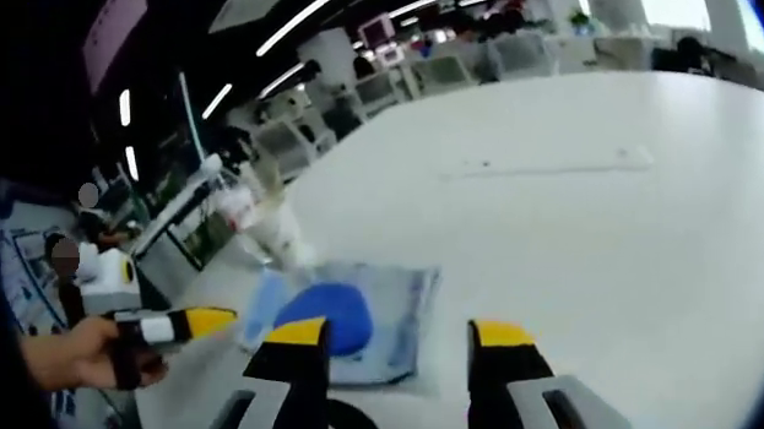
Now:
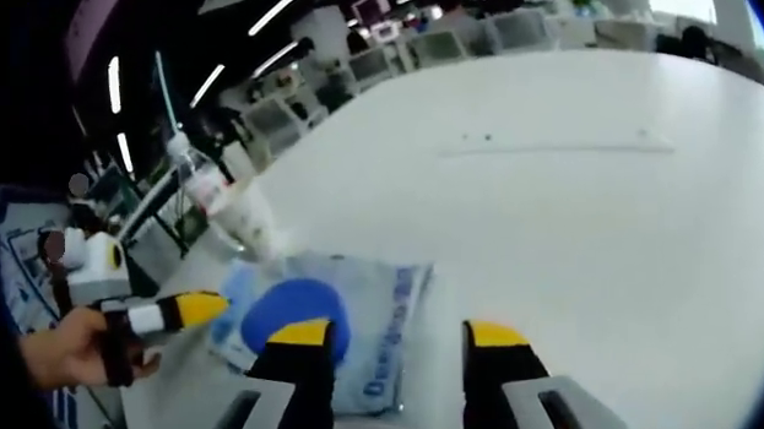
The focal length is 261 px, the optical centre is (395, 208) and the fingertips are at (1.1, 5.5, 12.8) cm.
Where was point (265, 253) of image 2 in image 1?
[292, 263]
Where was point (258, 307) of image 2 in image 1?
[289, 307]
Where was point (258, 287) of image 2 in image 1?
[288, 292]
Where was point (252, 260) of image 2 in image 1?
[280, 269]
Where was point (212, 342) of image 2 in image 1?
[244, 340]
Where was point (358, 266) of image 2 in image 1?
[378, 271]
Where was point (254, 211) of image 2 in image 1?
[283, 227]
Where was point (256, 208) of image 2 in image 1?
[285, 225]
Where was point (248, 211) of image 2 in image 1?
[277, 227]
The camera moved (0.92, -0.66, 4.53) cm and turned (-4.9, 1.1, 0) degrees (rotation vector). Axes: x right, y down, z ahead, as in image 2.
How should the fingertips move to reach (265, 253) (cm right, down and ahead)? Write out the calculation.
In image 1: (292, 263)
Lens distortion: too large to triangulate
Depth by eye ≈ 26.6 cm
Right of the camera ≈ -14.7 cm
Down from the camera ≈ 5.1 cm
From the fingertips = (right, down, depth) - fingertips = (-14.7, 5.1, 26.6) - (1.1, 5.5, 12.8) = (-15.8, -0.4, 13.8) cm
Would the fingertips close on that exact spot? no
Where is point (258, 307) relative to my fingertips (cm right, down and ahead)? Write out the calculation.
In image 1: (289, 307)
Lens distortion: too large to triangulate
Depth by eye ≈ 19.4 cm
Right of the camera ≈ -12.0 cm
Down from the camera ≈ 8.7 cm
From the fingertips = (right, down, depth) - fingertips = (-12.0, 8.7, 19.4) - (1.1, 5.5, 12.8) = (-13.1, 3.2, 6.6) cm
Would the fingertips close on that exact spot? no
